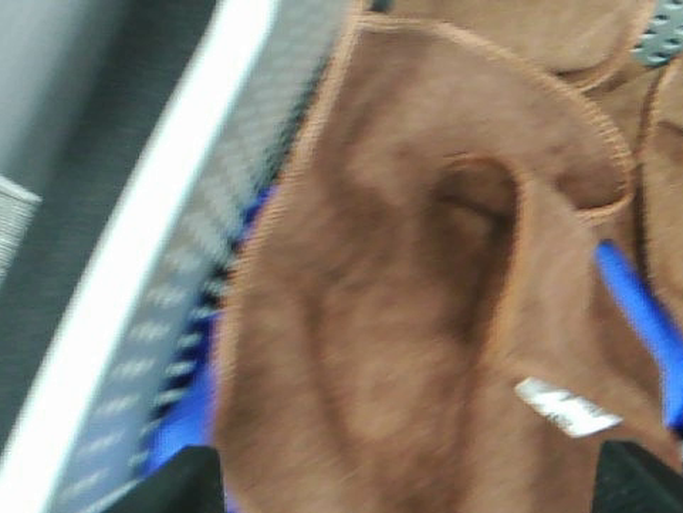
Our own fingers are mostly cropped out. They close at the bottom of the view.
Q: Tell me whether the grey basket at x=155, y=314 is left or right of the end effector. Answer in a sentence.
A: Measured against the claw, the grey basket at x=155, y=314 lies left.
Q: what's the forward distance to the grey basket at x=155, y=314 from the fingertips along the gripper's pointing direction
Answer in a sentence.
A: The remaining forward travel before the fingers are even with the grey basket at x=155, y=314 is 7.1 cm.
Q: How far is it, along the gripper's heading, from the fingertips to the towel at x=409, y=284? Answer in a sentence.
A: The fingertips would come level with the towel at x=409, y=284 after a forward move of 11.6 cm.
